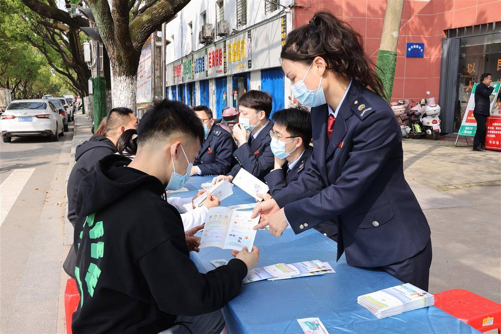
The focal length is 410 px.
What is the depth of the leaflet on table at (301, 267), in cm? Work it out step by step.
Opposite edges: (270, 278), (330, 270)
True size ≈ 29.8 cm
Apparent size = √((330 - 270)² + (278 - 270)²) = 61 px
Depth = focal length · true size / apparent size = 410 · 29.8 / 61 = 200.3 cm
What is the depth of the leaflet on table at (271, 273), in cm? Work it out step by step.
Opposite edges: (243, 279), (298, 270)
True size ≈ 27.3 cm
Apparent size = √((298 - 243)² + (279 - 270)²) = 56 px
Depth = focal length · true size / apparent size = 410 · 27.3 / 56 = 199.9 cm
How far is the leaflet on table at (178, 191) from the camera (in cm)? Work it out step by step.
Opposite edges: (166, 192), (188, 189)
True size ≈ 21.3 cm
Apparent size = √((188 - 166)² + (192 - 189)²) = 22 px
Depth = focal length · true size / apparent size = 410 · 21.3 / 22 = 397.0 cm
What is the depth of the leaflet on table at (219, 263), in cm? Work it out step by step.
Opposite edges: (212, 264), (228, 261)
True size ≈ 8.4 cm
Apparent size = √((228 - 212)² + (264 - 261)²) = 16 px
Depth = focal length · true size / apparent size = 410 · 8.4 / 16 = 215.2 cm
